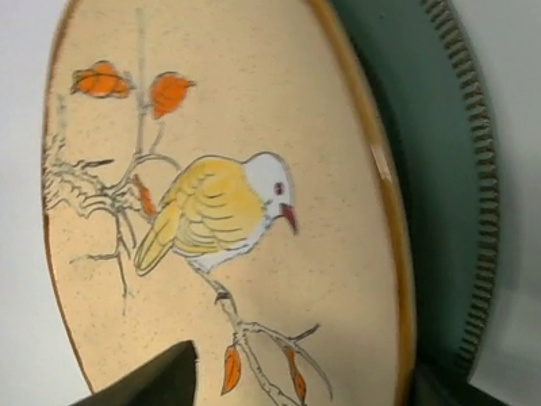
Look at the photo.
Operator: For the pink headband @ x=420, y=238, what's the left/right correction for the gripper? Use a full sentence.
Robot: I can't spot any pink headband.
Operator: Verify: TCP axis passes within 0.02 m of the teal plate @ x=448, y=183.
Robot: no
